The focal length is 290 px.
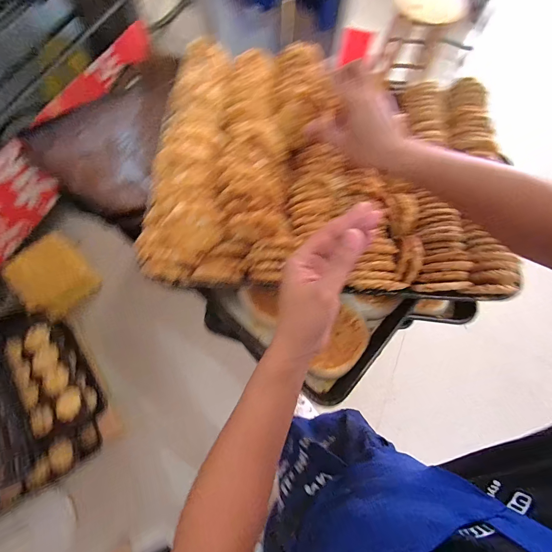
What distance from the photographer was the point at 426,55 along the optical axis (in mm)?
1390

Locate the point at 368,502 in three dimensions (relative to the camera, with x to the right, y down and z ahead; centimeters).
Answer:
(10.7, 26.4, 33.8)

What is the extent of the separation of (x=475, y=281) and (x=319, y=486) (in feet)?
1.444

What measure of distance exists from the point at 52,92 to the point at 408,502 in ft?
6.191

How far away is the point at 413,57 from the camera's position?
1422 millimetres

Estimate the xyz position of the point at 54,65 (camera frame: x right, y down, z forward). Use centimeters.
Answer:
(-100.2, -94.9, 131.0)

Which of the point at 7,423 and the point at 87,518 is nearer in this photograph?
the point at 7,423

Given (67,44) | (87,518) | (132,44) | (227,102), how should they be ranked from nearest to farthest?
(227,102)
(87,518)
(67,44)
(132,44)

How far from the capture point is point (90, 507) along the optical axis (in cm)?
121.7

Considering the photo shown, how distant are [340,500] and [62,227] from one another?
1.565 metres

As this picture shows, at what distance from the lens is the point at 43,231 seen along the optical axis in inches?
54.72

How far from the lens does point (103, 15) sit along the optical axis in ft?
4.462

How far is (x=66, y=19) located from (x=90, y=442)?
1.747m

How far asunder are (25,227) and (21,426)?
0.904 meters

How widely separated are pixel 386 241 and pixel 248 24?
1185mm

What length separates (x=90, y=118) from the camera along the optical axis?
96.8 centimetres

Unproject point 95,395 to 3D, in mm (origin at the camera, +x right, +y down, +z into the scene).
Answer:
(-630, 416, 1013)

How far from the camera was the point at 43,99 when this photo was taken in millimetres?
1315

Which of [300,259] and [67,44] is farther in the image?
[67,44]

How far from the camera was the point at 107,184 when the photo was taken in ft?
2.963

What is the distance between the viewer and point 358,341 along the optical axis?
484 mm

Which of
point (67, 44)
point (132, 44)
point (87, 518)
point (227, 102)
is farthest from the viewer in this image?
point (132, 44)

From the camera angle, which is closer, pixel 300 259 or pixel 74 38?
pixel 300 259
